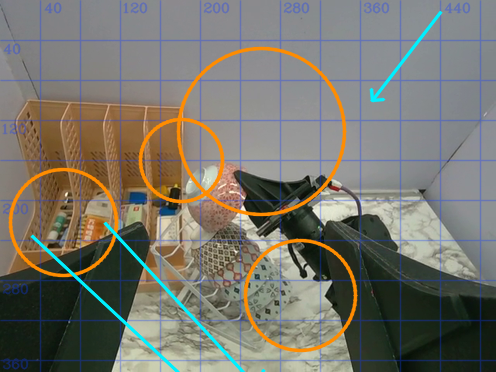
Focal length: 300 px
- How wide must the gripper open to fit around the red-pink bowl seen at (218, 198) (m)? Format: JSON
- {"answer_m": 0.089}
